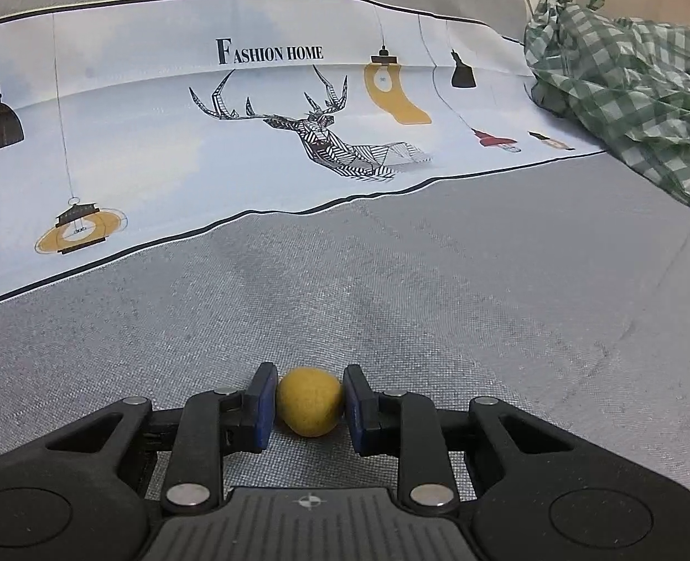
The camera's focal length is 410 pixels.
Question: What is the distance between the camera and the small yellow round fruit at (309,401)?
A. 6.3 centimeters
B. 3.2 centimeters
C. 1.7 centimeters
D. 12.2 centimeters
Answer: D

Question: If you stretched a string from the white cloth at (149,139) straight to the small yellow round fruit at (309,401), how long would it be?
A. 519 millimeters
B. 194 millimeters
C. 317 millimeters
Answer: C

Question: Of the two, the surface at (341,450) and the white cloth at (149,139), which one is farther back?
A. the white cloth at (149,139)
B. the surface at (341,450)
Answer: A

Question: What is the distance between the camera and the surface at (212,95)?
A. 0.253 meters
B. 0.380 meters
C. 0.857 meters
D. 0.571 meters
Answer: B

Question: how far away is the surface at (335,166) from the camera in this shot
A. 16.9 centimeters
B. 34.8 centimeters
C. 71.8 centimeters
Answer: B

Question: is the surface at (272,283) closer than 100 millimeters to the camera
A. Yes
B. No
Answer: B

